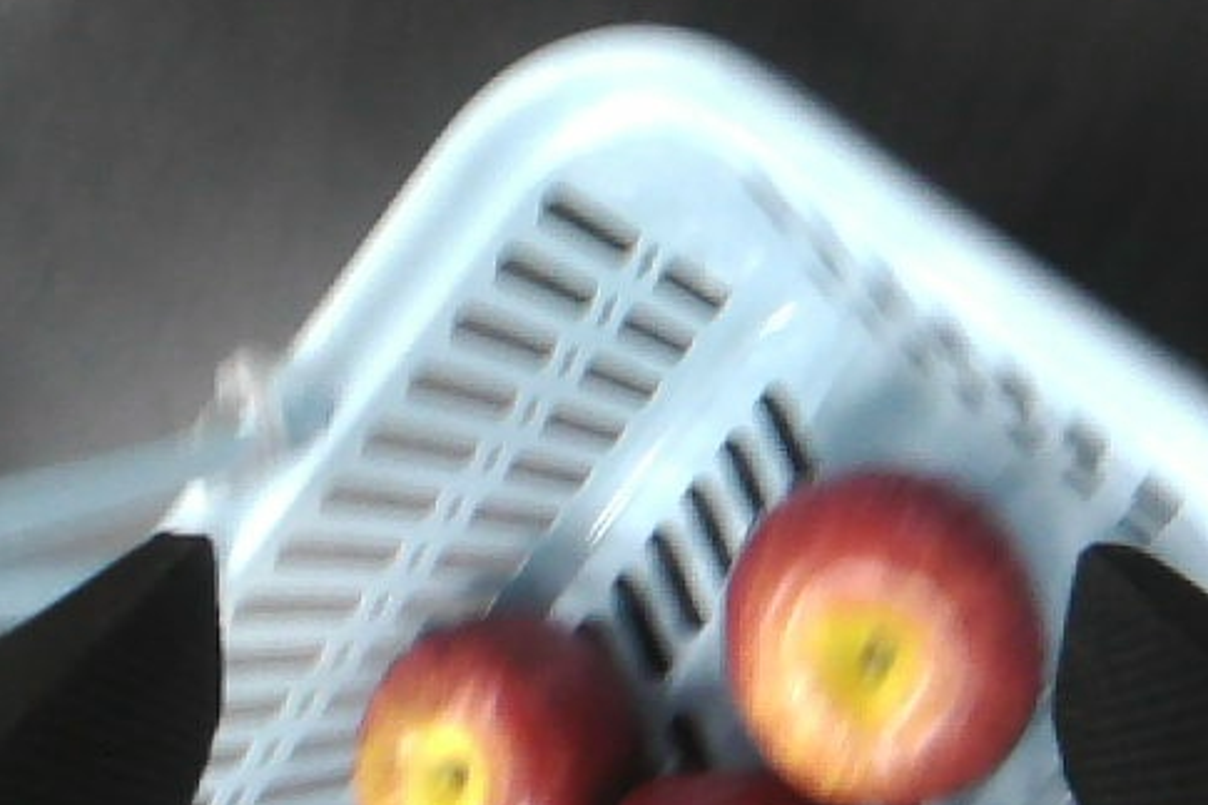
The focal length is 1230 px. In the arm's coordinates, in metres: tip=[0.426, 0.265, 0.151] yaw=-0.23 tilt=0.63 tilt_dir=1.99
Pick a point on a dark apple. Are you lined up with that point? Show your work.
Dark apple: at (882, 621)
Going straight down, the gripper lands at: (963, 543)
Gap right in the picture ~ -0.017 m
Gap up in the picture ~ -0.018 m
Picture right, in the arm's axes = (cos(yaw), sin(yaw)) = (cos(-0.23), sin(-0.23)) = (0.974, -0.228)
Picture up, in the arm's axes = (-sin(yaw), cos(yaw)) = (0.228, 0.974)
Move = gap right * picture right + gap up * picture up = -0.017 * (0.974, -0.228) + (-0.018) * (0.228, 0.974) = (-0.021, -0.014) m
Goal = tip + move = (0.426, 0.265) + (-0.021, -0.014) = (0.405, 0.251) m
Distance to move = sqrt((-0.021)**2 + (-0.014)**2) = 0.025 m
Lined up (within 0.02 m)? 0.025 >= 0.02, so no
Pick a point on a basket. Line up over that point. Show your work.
Basket: at (648, 300)
Going straight down, the gripper lands at: (963, 543)
Gap right in the picture ~ -0.073 m
Gap up in the picture ~ 0.058 m
Picture right, in the arm's axes = (cos(yaw), sin(yaw)) = (cos(-0.23), sin(-0.23)) = (0.974, -0.228)
Picture up, in the arm's axes = (-sin(yaw), cos(yaw)) = (0.228, 0.974)
Move = gap right * picture right + gap up * picture up = -0.073 * (0.974, -0.228) + 0.058 * (0.228, 0.974) = (-0.058, 0.073) m
Goal = tip + move = (0.426, 0.265) + (-0.058, 0.073) = (0.368, 0.338) m
Distance to move = sqrt((-0.058)**2 + 0.073**2) = 0.093 m
Lined up before the move (within 0.02 m)? 0.093 >= 0.02, so no
